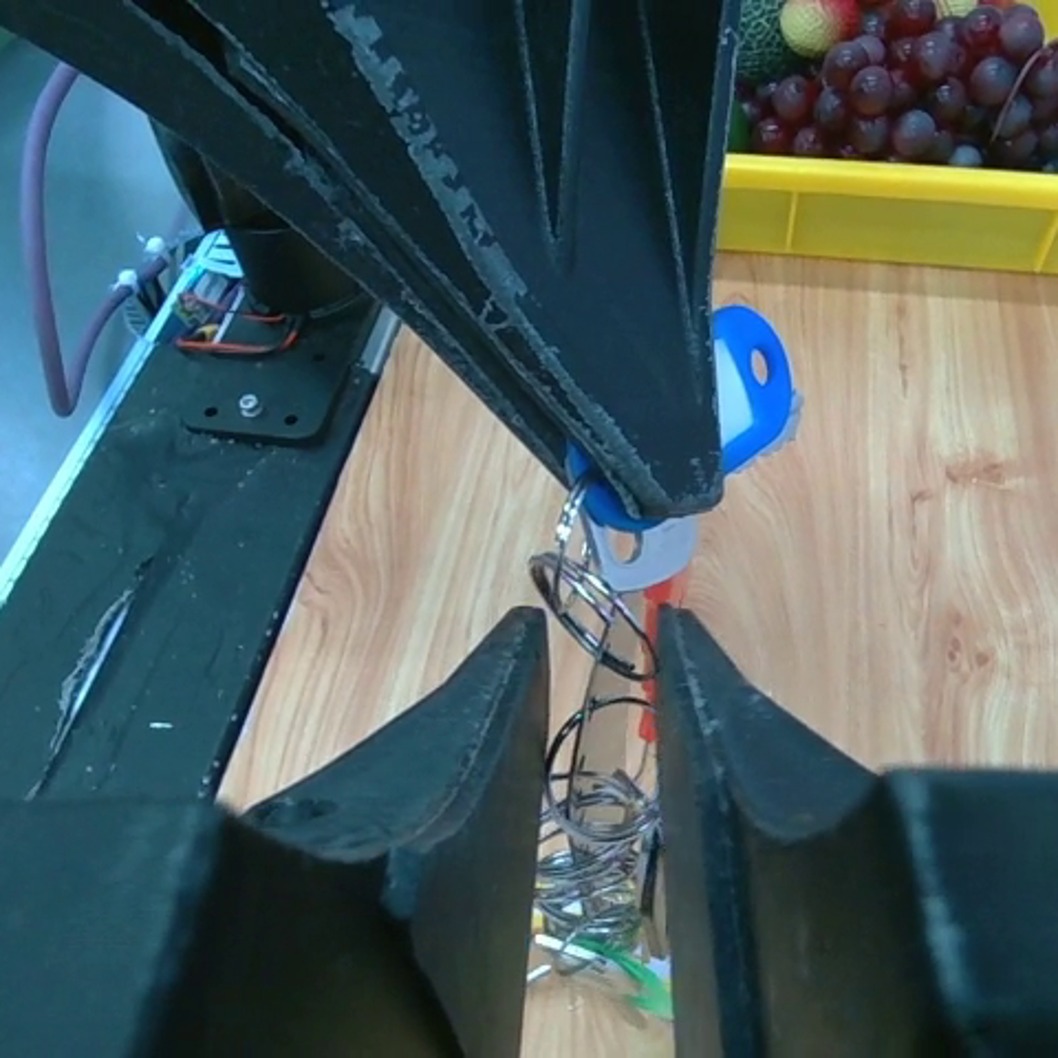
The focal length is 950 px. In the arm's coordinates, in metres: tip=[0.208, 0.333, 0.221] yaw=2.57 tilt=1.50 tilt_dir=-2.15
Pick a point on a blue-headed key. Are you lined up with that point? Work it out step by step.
Blue-headed key: pixel (752, 395)
Where the gripper would land if it went straight down: (565, 637)
Offset right in the picture ≈ 0.029 m
Offset up in the picture ≈ 0.026 m
Picture right, in the arm's axes = (cos(yaw), sin(yaw)) = (cos(2.57), sin(2.57)) = (-0.841, 0.541)
Picture up, in the arm's axes = (-sin(yaw), cos(yaw)) = (-0.541, -0.841)
Move = offset right * picture right + offset up * picture up = 0.029 * (-0.841, 0.541) + 0.026 * (-0.541, -0.841) = (-0.038, -0.006) m
New position = tip + move = (0.208, 0.333) + (-0.038, -0.006) = (0.170, 0.327) m
Distance to move = sqrt((-0.038)^2 + (-0.006)^2) = 0.038 m
Lined up (within 0.02 m)? 0.038 >= 0.02, so no
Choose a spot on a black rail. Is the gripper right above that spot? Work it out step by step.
Black rail: pixel (120, 598)
Where the gripper would land if it went straight down: (565, 637)
Offset right in the picture ≈ -0.196 m
Offset up in the picture ≈ 0.133 m
Picture right, in the arm's axes = (cos(yaw), sin(yaw)) = (cos(2.57), sin(2.57)) = (-0.841, 0.541)
Picture up, in the arm's axes = (-sin(yaw), cos(yaw)) = (-0.541, -0.841)
Move = offset right * picture right + offset up * picture up = -0.196 * (-0.841, 0.541) + 0.133 * (-0.541, -0.841) = (0.093, -0.218) m
New position = tip + move = (0.208, 0.333) + (0.093, -0.218) = (0.301, 0.115) m
Distance to move = sqrt(0.093^2 + (-0.218)^2) = 0.237 m
Lined up (within 0.02 m)? 0.237 >= 0.02, so no
